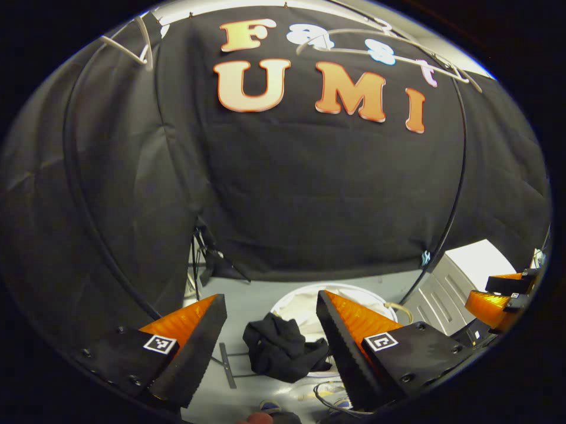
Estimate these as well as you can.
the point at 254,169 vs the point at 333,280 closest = point at 254,169
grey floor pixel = 252,300
